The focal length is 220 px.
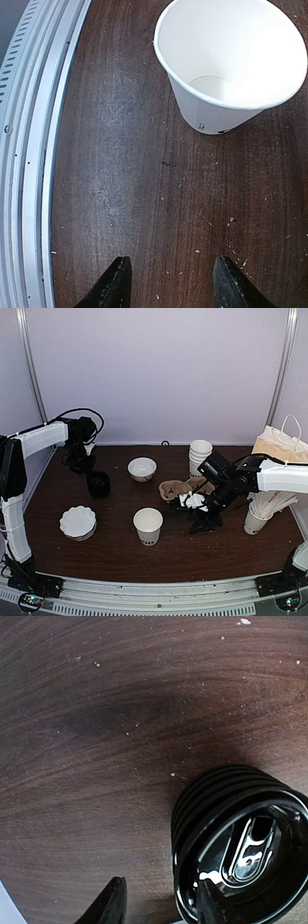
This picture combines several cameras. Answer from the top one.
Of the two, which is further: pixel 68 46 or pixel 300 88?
pixel 68 46

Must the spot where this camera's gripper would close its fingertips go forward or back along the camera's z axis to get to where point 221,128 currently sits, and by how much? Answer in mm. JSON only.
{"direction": "forward", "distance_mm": 75}

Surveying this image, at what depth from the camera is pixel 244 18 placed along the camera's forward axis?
0.120m

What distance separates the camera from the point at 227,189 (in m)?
0.195

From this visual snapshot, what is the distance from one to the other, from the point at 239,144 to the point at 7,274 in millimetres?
317

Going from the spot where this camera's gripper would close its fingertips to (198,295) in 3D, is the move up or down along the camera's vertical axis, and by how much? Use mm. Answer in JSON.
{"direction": "down", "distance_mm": 88}

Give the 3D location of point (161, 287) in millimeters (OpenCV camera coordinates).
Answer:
(6, 132, 188)

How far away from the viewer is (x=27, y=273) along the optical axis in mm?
204

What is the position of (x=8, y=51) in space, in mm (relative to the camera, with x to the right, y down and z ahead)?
(-222, -152, 253)

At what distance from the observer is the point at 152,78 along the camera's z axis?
0.219 meters

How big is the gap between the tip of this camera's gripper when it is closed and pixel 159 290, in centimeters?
12.6

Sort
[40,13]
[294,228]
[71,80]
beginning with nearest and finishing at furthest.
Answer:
[294,228], [71,80], [40,13]

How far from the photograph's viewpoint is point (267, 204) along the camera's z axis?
7.38 inches

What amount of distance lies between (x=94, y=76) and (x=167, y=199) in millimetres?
155

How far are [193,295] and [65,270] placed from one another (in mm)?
137

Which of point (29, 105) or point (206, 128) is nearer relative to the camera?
point (206, 128)

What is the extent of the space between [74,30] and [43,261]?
0.939ft

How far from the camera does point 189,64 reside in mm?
172

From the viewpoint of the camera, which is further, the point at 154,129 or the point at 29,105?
the point at 29,105

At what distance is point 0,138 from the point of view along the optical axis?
9.10 inches

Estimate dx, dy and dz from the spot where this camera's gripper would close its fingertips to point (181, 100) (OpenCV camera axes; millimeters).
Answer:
(10, -89, 45)

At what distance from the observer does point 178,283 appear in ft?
0.612

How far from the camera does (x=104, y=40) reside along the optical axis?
23.5cm

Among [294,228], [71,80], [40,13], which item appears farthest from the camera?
[40,13]

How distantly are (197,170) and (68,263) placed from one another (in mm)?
168

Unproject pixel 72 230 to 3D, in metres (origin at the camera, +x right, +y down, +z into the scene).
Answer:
(-0.086, 0.079, 0.207)

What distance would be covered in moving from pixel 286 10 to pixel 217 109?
25.5 cm
